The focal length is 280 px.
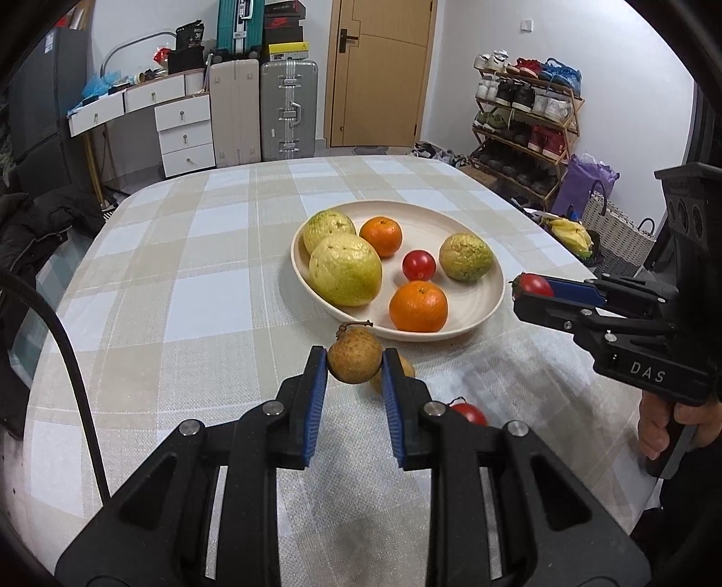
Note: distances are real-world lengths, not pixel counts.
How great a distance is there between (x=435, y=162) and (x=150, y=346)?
69.5cm

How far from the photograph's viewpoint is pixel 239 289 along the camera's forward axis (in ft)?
0.858

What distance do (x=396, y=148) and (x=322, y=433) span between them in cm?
226.6

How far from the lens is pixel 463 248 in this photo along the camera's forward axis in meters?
0.263

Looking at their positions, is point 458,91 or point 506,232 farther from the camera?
point 458,91

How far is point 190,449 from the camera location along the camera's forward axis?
0.054 metres

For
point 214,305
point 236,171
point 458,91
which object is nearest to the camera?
point 214,305

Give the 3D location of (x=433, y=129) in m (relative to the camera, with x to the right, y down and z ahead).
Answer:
(0.697, -1.358, 2.112)

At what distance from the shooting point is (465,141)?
1894mm

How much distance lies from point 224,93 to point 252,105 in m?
0.196

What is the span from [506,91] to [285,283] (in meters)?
1.935

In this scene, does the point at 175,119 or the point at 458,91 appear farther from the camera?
the point at 458,91

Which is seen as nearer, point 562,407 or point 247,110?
point 562,407

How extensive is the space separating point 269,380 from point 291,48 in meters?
1.802

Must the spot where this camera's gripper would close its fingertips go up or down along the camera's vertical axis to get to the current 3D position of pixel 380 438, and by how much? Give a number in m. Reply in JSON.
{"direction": "down", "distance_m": 0.071}

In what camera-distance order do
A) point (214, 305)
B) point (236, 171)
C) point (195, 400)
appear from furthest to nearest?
point (236, 171) > point (214, 305) > point (195, 400)

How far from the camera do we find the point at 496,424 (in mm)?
175

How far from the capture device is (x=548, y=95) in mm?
1104

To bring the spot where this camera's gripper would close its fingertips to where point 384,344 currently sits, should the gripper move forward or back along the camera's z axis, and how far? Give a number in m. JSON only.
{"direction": "forward", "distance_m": 0.098}

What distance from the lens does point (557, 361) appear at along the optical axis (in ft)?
0.721

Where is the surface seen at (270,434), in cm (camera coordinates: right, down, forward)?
(-2.4, 4.3, 6.9)

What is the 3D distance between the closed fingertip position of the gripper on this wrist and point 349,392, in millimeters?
78

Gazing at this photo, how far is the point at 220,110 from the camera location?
4.066 feet

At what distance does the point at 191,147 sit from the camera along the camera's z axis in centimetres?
132.4

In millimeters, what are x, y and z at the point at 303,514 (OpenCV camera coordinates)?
(-31, 140, 123)

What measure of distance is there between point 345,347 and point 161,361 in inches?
7.08

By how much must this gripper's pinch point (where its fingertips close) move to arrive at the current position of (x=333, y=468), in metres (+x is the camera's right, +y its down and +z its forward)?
(-0.013, 0.084, 0.019)
